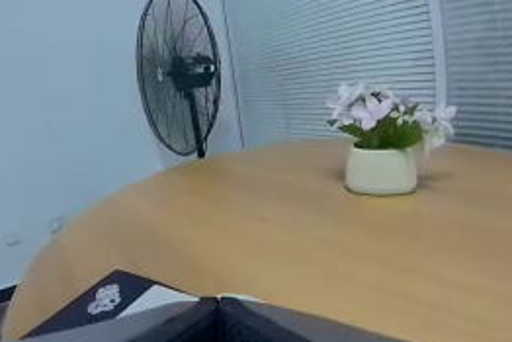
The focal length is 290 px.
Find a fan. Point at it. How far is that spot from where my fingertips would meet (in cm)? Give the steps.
Where the fingertips would meet: at (201, 286), depth: about 10.7 cm
Fan: at (176, 45), depth: about 136.4 cm
Ahead = object depth - fingertip depth = 136.4 - 10.7 = 125.7 cm
Right of the fingertips: about -19.9 cm
Down from the fingertips: about -54.4 cm
Total distance = sqrt(ahead^2 + right^2 + down^2) = sqrt(125.7^2 + (-19.9)^2 + (-54.4)^2) = 138.4 cm
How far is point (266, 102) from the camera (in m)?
1.492
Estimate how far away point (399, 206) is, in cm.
41.2
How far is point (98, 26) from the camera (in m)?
1.503
